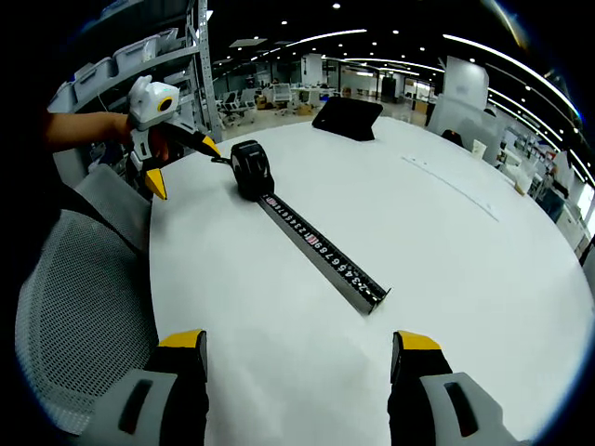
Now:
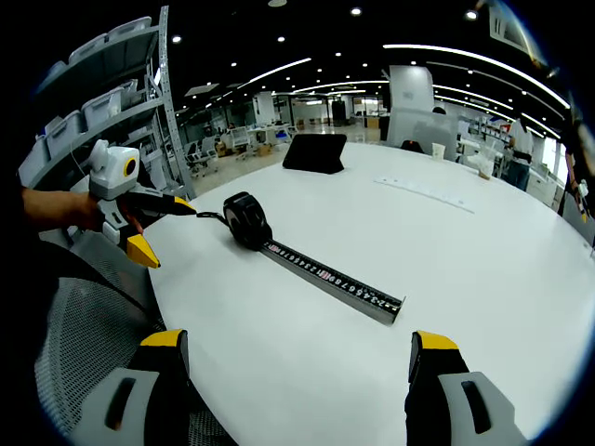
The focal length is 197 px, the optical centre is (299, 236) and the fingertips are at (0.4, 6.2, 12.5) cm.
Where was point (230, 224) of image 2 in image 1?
[234, 170]
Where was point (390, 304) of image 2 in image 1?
[371, 291]
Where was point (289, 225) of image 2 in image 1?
[296, 182]
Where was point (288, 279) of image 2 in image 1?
[275, 236]
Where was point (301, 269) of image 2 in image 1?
[290, 229]
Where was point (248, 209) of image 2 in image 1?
[251, 157]
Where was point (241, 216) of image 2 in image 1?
[243, 163]
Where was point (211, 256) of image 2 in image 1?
[210, 199]
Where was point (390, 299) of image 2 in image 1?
[373, 285]
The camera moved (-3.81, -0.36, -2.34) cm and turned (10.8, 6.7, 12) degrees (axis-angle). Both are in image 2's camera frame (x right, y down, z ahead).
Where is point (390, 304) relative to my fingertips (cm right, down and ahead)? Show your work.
In image 1: (371, 291)
Lens distortion: too large to triangulate
Estimated depth ≈ 18.8 cm
Right of the camera ≈ 9.7 cm
Down from the camera ≈ 7.3 cm
Offset = (right, down, depth) - fingertips = (9.7, 7.3, 18.8) - (0.4, 6.2, 12.5) = (9.3, 1.1, 6.3) cm
Between the fingers? no
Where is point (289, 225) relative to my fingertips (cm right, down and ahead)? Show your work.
In image 1: (296, 182)
Lens distortion: small
With the camera's turn undone = (296, 182) rotated by (-10.8, -6.7, -12) degrees = (266, 224)
Parallax in x = 266 - 289 = -23 px
Pixels from centre = 266 - 299 = -33 px
Depth = (focal length * move right - pixels from centre * move ahead) / parallax = (197 * (-3.81) - (-33) * (-2.34)) / (-23) = (-750.57 - 77.22) / (-23) = -827.79 / (-23) = 36.0 cm
Right of the camera = (x - centre x) * depth / focal length = (289 - 299) * 36.0 / 197 = -1.8 cm
Down from the camera = (y - centre y) * depth / focal length = (225 - 236) * 36.0 / 197 = -2.0 cm
Offset = (right, down, depth) - fingertips = (-1.8, -2.0, 36.0) - (0.4, 6.2, 12.5) = (-2.2, -8.2, 23.5) cm
Between the fingers? no
